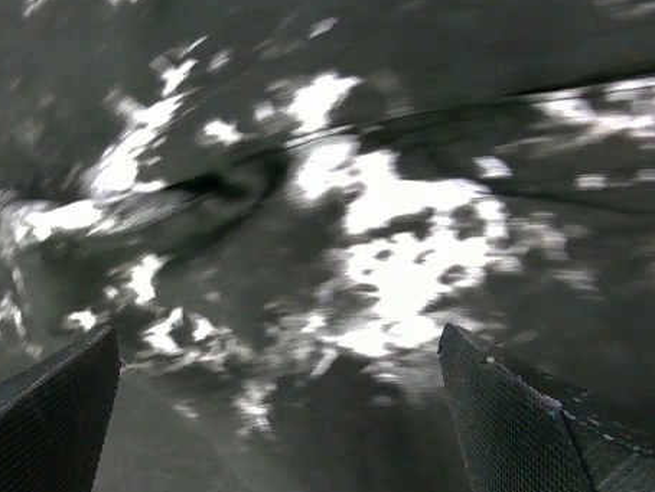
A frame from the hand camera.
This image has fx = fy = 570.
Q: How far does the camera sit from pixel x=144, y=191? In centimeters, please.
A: Around 22.8 centimeters
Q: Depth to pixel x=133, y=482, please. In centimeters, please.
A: Around 28.9 centimeters
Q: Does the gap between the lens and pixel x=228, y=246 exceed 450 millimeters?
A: No
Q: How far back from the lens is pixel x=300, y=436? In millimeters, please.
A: Around 248 millimeters
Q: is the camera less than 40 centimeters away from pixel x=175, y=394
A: Yes
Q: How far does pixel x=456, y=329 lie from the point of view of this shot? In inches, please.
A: Around 5.7 inches
